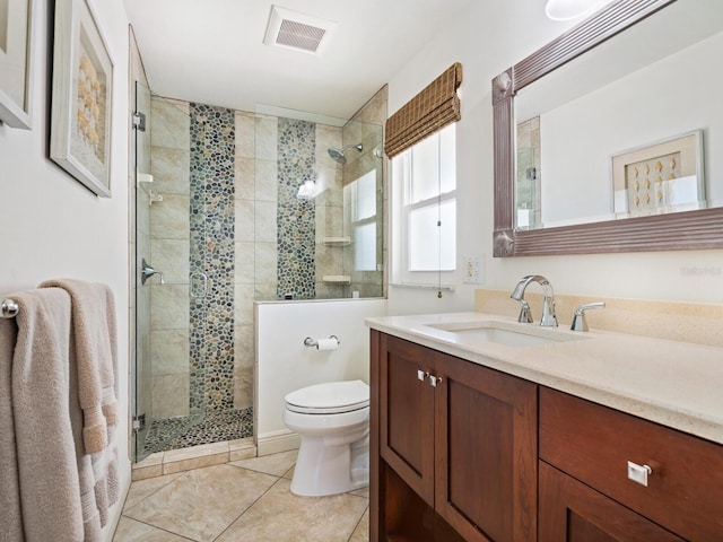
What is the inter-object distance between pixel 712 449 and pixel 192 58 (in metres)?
2.89

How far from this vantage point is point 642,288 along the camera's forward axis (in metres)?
1.15

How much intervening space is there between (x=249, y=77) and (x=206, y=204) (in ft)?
3.26

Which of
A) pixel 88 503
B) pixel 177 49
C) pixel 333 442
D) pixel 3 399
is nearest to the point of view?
pixel 3 399

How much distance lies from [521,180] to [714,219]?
2.25 feet

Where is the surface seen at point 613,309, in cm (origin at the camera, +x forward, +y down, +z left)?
(121, 12, -81)

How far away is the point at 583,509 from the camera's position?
68cm

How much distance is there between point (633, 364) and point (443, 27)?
6.57 ft

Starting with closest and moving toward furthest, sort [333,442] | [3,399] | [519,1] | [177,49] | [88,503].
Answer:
[3,399], [88,503], [519,1], [333,442], [177,49]

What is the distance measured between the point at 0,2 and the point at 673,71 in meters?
1.55

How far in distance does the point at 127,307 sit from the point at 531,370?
6.41ft

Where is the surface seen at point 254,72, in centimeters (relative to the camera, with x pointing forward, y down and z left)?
(253, -133, 72)

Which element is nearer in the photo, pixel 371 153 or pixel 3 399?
pixel 3 399

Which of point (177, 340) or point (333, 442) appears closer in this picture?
point (333, 442)

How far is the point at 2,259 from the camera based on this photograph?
0.70m

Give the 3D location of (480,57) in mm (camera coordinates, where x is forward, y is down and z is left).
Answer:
(1806, -1026, -571)

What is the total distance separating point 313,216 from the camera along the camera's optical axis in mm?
2660

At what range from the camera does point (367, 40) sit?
218 cm

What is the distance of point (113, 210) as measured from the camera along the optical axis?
1630mm

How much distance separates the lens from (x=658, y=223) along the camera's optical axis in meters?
1.08

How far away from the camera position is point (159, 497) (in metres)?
1.87

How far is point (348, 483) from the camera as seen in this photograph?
1.94 m

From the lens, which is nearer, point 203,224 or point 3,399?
point 3,399
